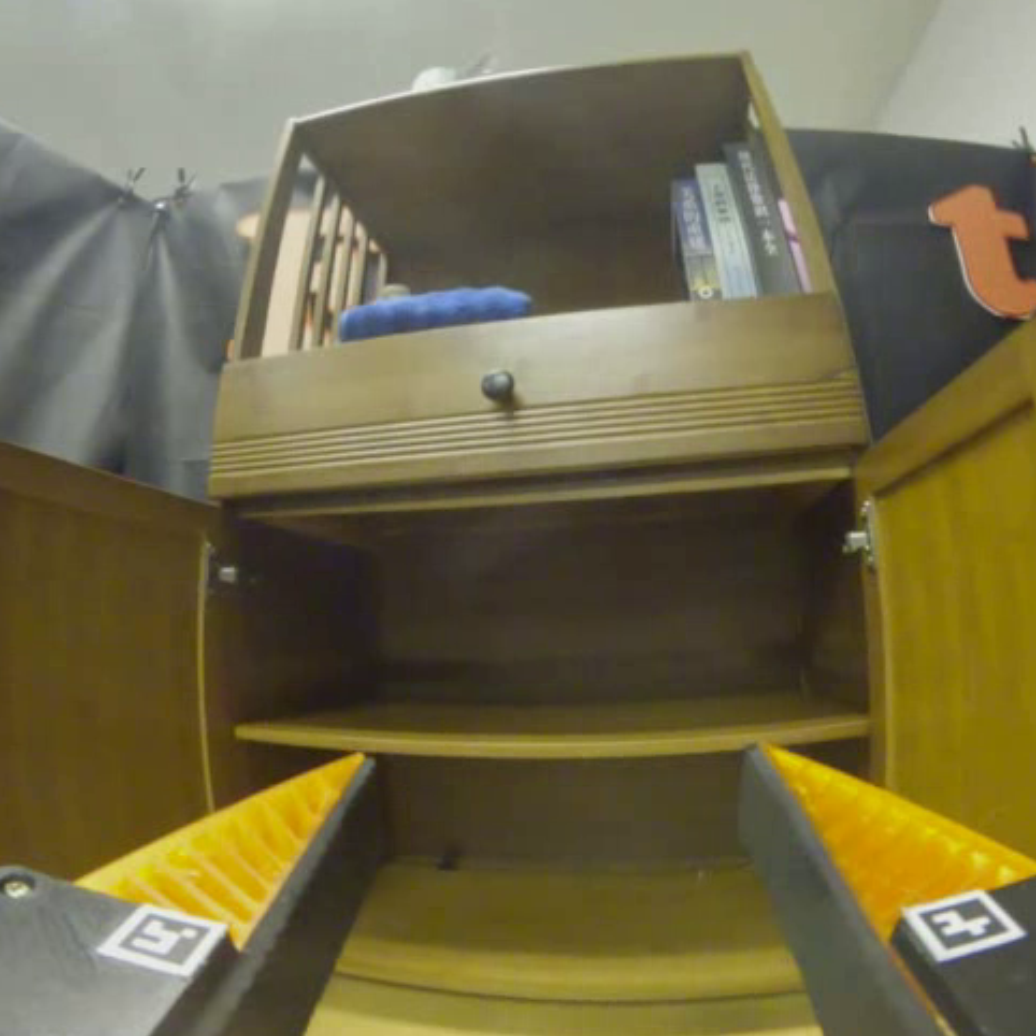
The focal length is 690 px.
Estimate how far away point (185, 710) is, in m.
0.483
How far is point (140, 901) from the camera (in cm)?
7.4
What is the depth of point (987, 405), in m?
0.276
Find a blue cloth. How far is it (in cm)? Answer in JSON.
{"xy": [456, 306], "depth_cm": 59.2}
